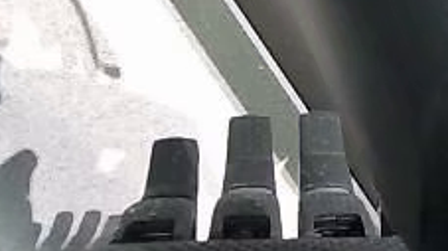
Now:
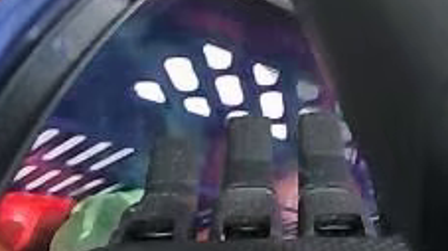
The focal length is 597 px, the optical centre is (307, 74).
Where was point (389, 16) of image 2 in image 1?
on the gripper
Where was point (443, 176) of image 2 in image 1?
on the gripper
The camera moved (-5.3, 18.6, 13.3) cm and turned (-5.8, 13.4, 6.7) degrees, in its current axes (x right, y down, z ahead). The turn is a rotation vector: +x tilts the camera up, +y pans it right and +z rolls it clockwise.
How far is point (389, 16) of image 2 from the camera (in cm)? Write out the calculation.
Match in image 1: it moves with the camera, so can't triangulate
Depth by eye ≈ 6.0 cm
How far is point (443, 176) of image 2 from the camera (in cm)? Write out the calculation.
Match in image 1: it moves with the camera, so can't triangulate
Depth by eye ≈ 5.6 cm
